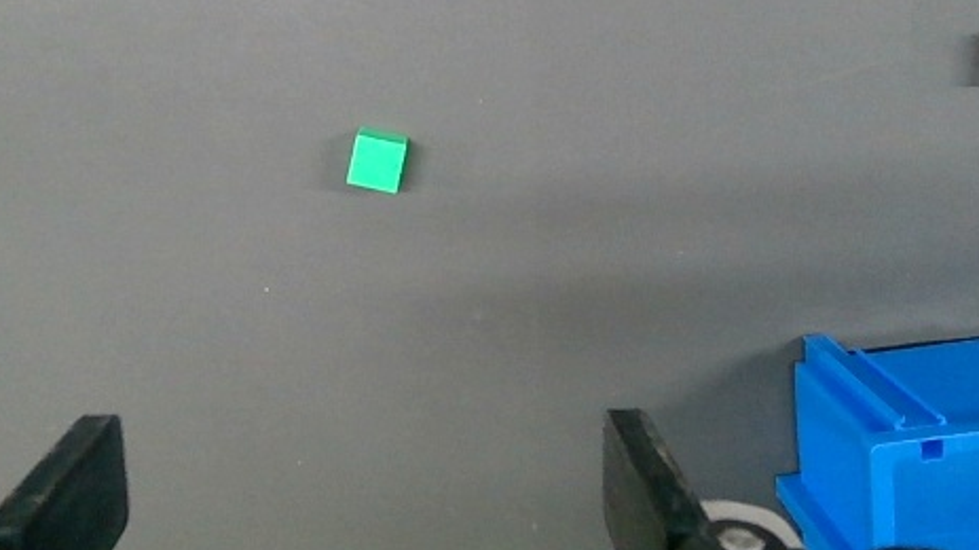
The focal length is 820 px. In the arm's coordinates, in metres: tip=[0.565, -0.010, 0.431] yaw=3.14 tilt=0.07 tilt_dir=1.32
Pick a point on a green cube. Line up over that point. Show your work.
Green cube: pixel (377, 161)
Spot straight below the gripper: (415, 149)
Offset right in the picture ≈ -0.027 m
Offset up in the picture ≈ -0.007 m
Picture right, in the arm's axes = (cos(yaw), sin(yaw)) = (cos(3.14), sin(3.14)) = (-1.000, 0.002)
Picture up, in the arm's axes = (-sin(yaw), cos(yaw)) = (-0.002, -1.000)
Move = offset right * picture right + offset up * picture up = -0.027 * (-1.000, 0.002) + (-0.007) * (-0.002, -1.000) = (0.027, 0.007) m
Goal = tip + move = (0.565, -0.010) + (0.027, 0.007) = (0.592, -0.003) m
Distance to move = sqrt(0.027^2 + 0.007^2) = 0.028 m
Lined up to begin with (within 0.02 m)? 0.028 >= 0.02, so no
